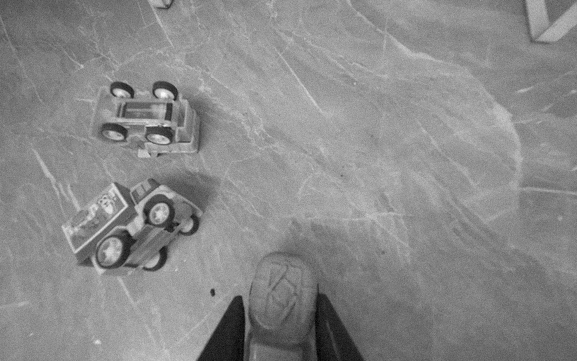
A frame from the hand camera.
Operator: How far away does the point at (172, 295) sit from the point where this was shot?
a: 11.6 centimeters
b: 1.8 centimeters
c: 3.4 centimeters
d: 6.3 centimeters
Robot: a
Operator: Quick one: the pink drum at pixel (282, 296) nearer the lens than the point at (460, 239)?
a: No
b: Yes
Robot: b
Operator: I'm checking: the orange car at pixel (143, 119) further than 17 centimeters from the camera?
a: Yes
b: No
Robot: b
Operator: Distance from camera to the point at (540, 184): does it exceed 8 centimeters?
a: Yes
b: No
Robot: a
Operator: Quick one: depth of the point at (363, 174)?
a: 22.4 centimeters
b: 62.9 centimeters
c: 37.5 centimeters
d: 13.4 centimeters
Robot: d
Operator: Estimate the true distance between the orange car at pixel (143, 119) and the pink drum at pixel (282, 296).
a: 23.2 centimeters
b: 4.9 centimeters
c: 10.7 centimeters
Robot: c
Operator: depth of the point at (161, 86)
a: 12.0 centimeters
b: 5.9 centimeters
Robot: a
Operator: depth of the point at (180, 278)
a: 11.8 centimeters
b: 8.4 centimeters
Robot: a
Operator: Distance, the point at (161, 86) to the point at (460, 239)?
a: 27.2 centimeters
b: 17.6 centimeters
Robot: b
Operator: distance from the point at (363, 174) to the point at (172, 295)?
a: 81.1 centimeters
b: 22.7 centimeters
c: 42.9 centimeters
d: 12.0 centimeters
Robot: d
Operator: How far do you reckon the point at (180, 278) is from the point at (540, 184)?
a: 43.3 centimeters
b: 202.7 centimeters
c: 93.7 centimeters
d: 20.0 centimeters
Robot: d
